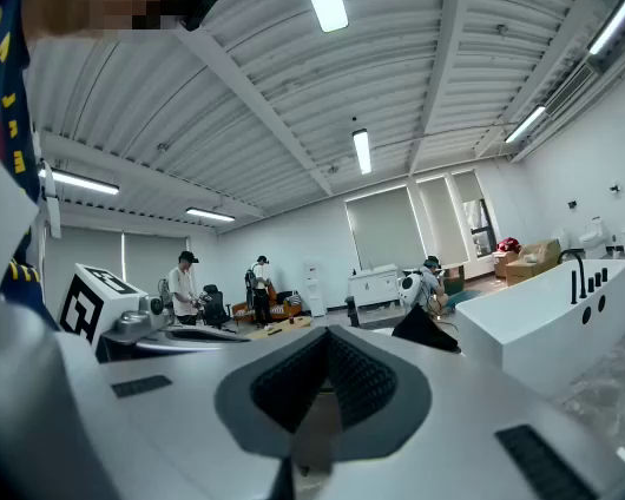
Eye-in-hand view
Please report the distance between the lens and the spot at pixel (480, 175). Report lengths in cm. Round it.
Roughly 309cm.

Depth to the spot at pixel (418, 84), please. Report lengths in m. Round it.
1.40m.

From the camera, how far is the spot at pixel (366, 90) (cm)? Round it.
Approximately 154cm.

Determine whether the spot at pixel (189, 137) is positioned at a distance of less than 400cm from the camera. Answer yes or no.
Yes.

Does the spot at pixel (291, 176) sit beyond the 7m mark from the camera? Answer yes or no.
No.

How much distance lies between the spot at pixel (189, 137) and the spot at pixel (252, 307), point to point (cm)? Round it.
Straight line: 371cm.

